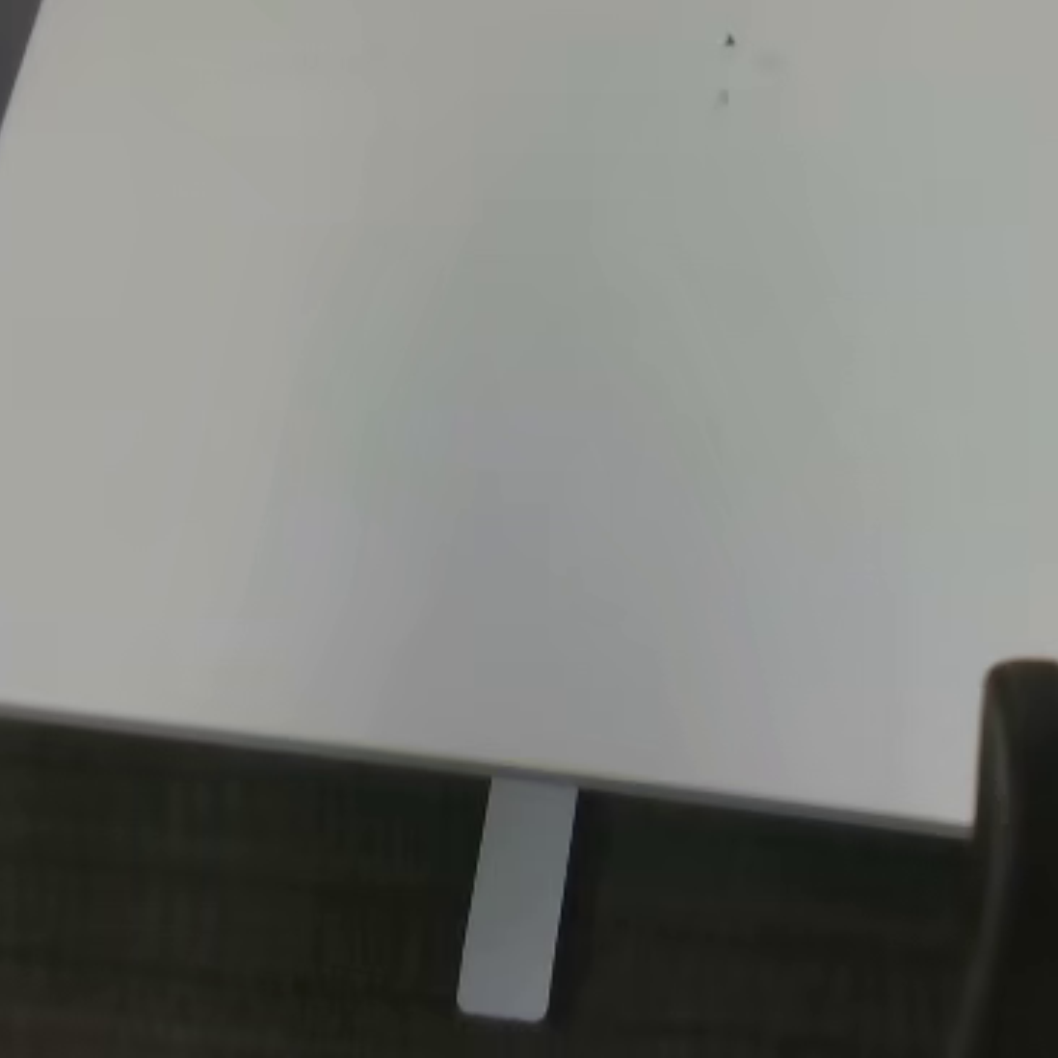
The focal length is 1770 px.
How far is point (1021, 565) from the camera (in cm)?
49.3
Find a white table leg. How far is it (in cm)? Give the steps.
Position in the image: (515, 914)
Edges: (471, 894), (560, 906)
Size in pixels = √((560 - 471)² + (906 - 894)²) = 90 px
Real size ≈ 6.9 cm
Distance = focal length · real size / size in pixels = 1770 · 6.9 / 90 = 135.7 cm
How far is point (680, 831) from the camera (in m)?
1.395
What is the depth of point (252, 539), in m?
0.500
